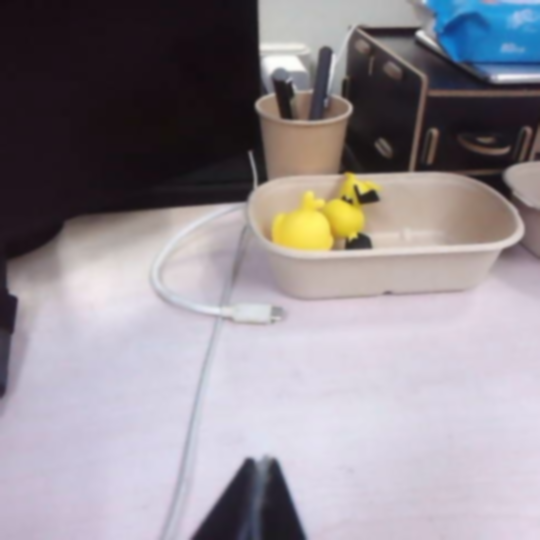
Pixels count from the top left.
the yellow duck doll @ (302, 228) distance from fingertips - 24 cm
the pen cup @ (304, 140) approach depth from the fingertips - 31 cm
